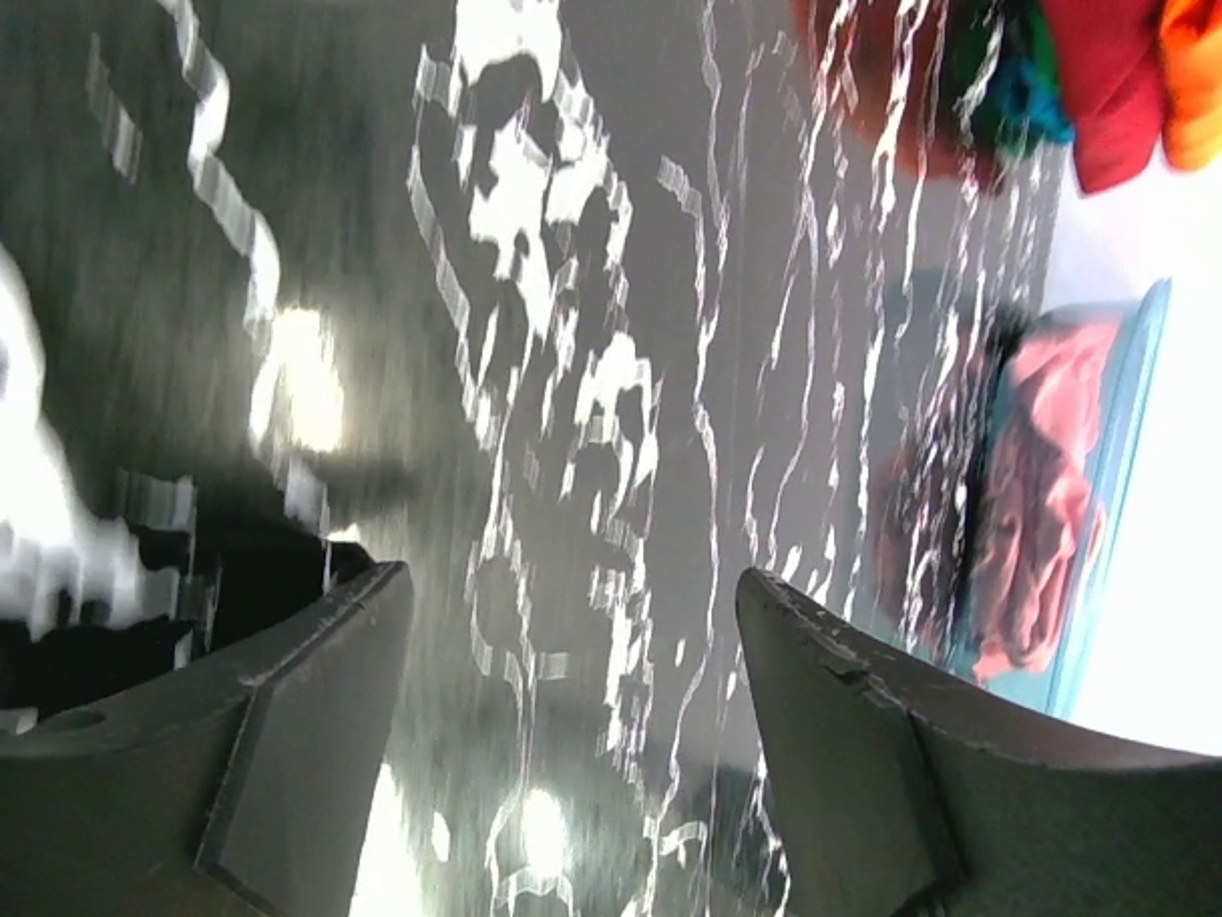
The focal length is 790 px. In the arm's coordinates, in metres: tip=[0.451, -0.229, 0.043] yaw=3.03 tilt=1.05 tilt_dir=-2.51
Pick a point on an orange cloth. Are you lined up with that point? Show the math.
Orange cloth: pixel (1184, 69)
Where the gripper would land if lowered vertically: (462, 558)
Offset right in the image: about 0.393 m
Offset up in the image: about 0.166 m
Image right, in the arm's axes = (cos(yaw), sin(yaw)) = (cos(3.03), sin(3.03)) = (-0.994, 0.111)
Image up, in the arm's axes = (-sin(yaw), cos(yaw)) = (-0.111, -0.994)
Move = offset right * image right + offset up * image up = 0.393 * (-0.994, 0.111) + 0.166 * (-0.111, -0.994) = (-0.409, -0.121) m
Goal = tip + move = (0.451, -0.229) + (-0.409, -0.121) = (0.042, -0.350) m
Distance to move = sqrt((-0.409)^2 + (-0.121)^2) = 0.427 m
Lined up (within 0.02 m)? 0.427 >= 0.02, so no
